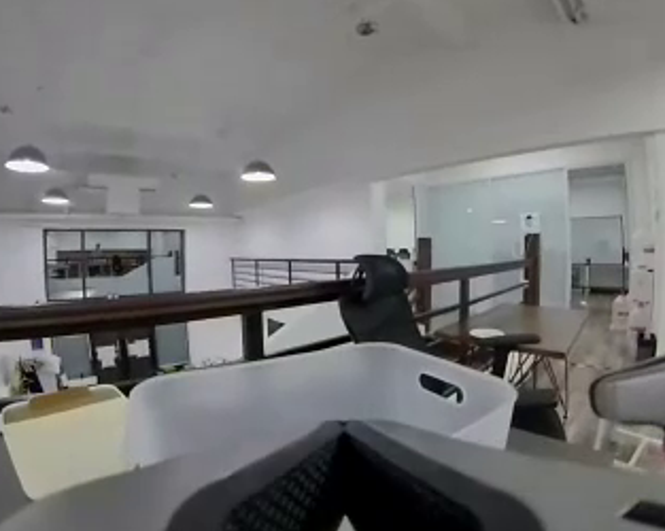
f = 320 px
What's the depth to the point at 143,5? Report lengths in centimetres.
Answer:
Maybe 218.1cm.
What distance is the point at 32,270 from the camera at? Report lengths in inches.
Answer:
183.3in, roughly.
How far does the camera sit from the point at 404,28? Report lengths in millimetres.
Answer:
It's roughly 2994mm from the lens.
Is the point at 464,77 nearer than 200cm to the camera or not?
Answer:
No
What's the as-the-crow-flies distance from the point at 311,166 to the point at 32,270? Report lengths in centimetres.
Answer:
~549.6cm
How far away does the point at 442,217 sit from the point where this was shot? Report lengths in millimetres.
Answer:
Roughly 4826mm.
